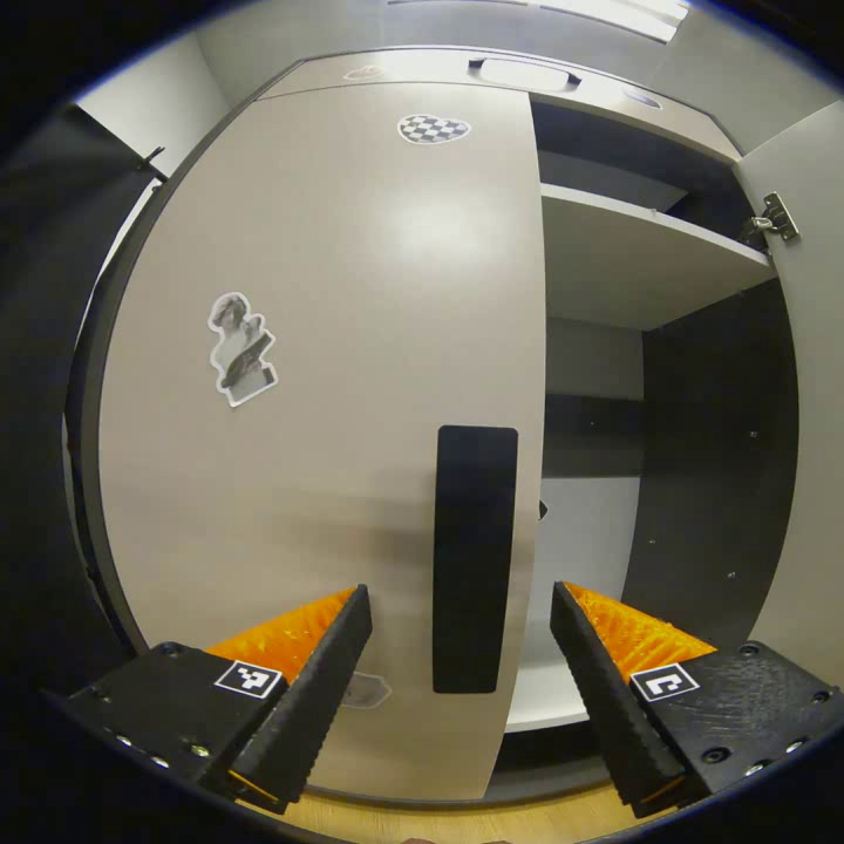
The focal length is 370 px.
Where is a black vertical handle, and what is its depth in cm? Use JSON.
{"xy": [475, 449], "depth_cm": 12.9}
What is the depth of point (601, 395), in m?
0.465
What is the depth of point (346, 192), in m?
0.153
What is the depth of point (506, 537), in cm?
12.9
